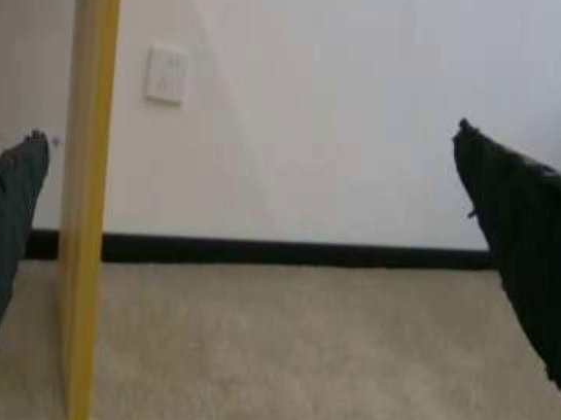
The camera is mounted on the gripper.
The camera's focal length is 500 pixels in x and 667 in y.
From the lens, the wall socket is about 1.11 meters away.
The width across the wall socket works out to 0.08 meters.
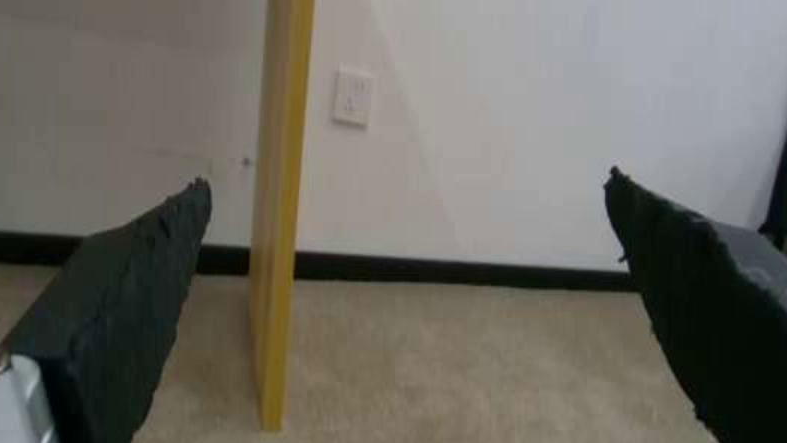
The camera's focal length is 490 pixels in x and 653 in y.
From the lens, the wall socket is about 1.11 meters away.
